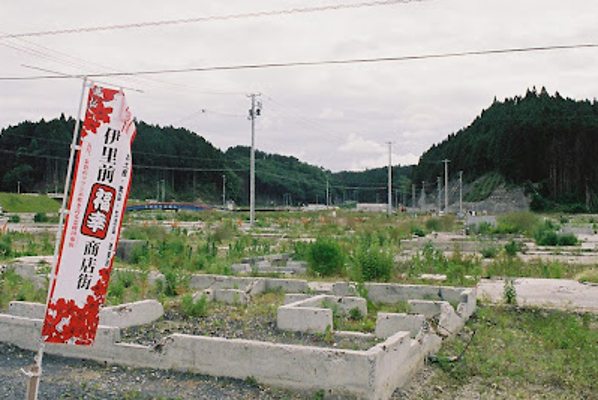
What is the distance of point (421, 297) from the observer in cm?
1334

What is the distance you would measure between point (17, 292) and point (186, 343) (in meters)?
7.12

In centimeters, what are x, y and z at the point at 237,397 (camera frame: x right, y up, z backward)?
(-71, -225, -764)

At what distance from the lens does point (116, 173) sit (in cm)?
569

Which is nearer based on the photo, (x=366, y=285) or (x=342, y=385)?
(x=342, y=385)

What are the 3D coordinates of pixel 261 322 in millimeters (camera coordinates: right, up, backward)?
(-655, -2109, -11492)

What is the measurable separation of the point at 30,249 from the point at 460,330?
17590mm

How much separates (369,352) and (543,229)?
26.2 metres

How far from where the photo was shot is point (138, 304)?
11307 millimetres

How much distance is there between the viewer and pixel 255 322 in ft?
37.8

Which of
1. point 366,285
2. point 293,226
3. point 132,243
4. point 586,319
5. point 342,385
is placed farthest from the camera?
point 293,226

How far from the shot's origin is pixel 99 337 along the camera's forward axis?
353 inches

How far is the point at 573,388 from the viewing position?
822 centimetres

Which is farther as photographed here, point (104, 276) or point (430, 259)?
point (430, 259)

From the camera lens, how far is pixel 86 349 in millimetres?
9132

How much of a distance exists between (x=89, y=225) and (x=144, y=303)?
20.3 feet

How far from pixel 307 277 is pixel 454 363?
8853 millimetres

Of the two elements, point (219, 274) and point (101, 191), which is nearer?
point (101, 191)

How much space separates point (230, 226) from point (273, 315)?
24340 mm

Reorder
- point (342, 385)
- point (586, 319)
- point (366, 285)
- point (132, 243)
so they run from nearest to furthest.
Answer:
point (342, 385) → point (586, 319) → point (366, 285) → point (132, 243)

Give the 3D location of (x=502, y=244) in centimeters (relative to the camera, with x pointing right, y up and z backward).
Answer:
(855, -187, -2856)

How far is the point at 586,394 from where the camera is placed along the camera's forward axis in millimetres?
8017

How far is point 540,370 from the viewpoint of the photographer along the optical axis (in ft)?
29.5
